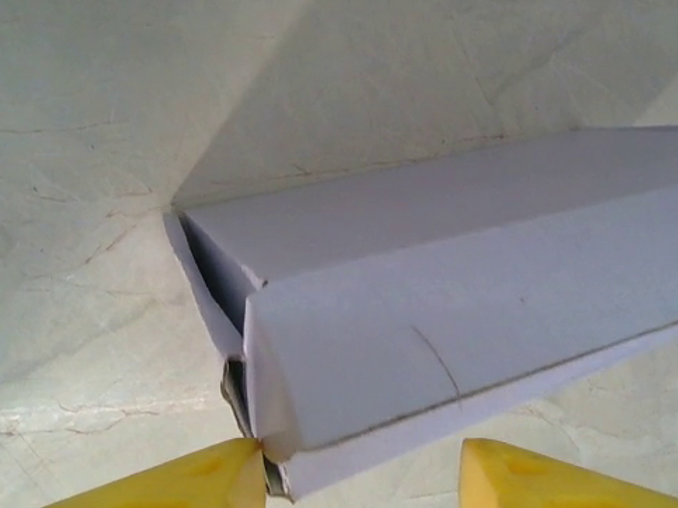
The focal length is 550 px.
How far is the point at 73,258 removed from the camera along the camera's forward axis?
0.20m

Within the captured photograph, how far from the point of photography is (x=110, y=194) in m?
0.20

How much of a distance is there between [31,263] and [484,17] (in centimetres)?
20.8

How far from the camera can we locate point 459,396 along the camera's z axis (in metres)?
0.08

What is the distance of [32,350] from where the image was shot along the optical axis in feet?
0.67

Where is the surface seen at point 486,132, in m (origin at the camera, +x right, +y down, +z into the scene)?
(0.068, -0.056, 0.252)

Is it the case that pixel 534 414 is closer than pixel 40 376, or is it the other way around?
pixel 40 376

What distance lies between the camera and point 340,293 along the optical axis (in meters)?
0.10

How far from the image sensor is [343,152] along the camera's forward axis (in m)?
0.23

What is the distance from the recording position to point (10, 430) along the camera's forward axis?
20.5 cm

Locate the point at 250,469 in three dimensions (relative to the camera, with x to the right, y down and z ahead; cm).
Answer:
(-1.3, 3.3, 8.3)

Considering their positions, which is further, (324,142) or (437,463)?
(437,463)

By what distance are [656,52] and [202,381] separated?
27.6cm

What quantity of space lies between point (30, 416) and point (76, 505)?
16.2 centimetres

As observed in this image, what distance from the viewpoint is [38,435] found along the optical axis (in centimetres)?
20.9

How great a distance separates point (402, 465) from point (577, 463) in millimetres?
122

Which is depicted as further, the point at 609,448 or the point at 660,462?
the point at 660,462

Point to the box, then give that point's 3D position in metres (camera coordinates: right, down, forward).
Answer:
(508,285), at (0.032, 0.006, 0.101)
